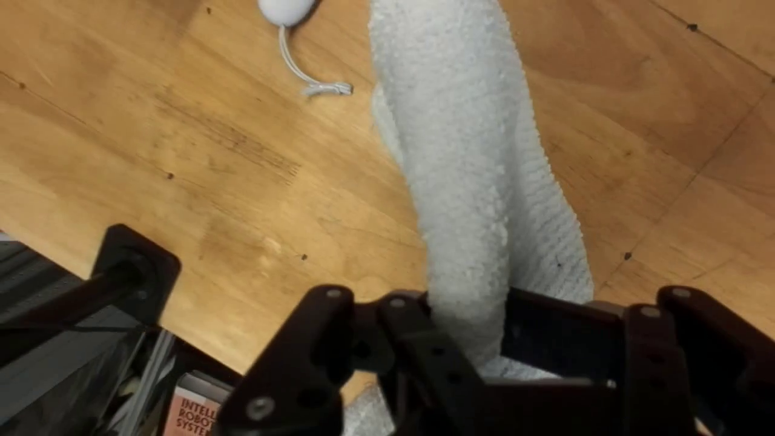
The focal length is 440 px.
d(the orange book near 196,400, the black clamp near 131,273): 63.0 cm.
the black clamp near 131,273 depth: 41.5 cm.
